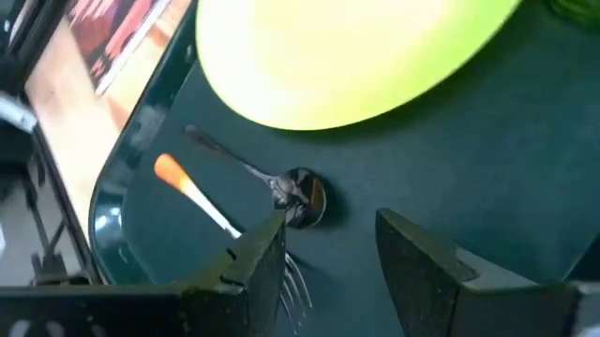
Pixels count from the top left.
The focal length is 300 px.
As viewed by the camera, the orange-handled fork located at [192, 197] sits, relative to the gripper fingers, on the left.
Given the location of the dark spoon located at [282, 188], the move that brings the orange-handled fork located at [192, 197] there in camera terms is 0.082 meters to the right, 0.013 meters up and 0.068 meters back.
